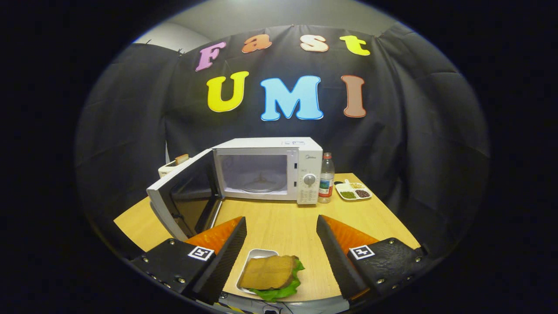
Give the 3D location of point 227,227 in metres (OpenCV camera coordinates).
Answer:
(-0.050, 0.067, 0.110)

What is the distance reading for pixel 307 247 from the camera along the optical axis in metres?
0.307

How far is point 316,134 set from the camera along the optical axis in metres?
0.765

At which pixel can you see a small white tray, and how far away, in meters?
(257,255), 0.275 meters

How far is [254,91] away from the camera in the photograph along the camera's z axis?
74.7cm

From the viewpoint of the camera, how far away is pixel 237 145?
508mm

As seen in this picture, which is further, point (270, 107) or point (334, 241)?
point (270, 107)

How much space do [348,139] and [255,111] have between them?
0.574m

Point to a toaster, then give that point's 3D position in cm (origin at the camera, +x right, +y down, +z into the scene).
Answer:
[171, 166], at (-51.3, 2.1, 51.0)

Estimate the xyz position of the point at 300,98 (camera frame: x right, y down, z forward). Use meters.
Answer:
(0.096, -0.407, 0.717)

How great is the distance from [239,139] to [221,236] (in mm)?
658

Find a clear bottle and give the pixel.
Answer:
[326,178]

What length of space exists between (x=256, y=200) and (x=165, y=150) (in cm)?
97.0

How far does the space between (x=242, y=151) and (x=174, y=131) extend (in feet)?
2.747

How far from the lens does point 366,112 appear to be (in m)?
0.681

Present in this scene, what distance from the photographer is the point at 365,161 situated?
2.552ft

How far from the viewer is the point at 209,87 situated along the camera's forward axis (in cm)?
76.2

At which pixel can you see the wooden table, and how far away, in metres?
(279,222), 0.423 metres

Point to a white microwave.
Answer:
(272, 170)

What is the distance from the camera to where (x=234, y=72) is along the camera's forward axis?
28.45 inches

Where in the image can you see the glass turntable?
(260, 185)

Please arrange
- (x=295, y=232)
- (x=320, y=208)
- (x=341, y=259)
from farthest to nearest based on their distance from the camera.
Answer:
(x=320, y=208) → (x=295, y=232) → (x=341, y=259)

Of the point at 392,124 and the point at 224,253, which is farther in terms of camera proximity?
the point at 392,124
